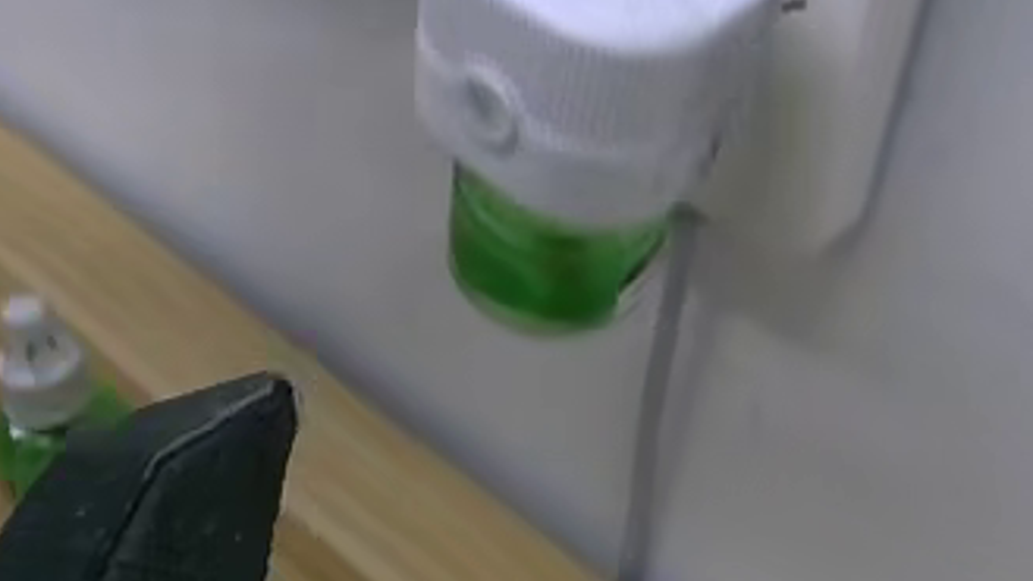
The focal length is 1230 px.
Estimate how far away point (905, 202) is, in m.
0.29
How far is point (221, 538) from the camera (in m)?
0.09
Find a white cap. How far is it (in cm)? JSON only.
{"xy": [42, 365], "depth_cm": 39.3}
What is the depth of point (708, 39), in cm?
20.4
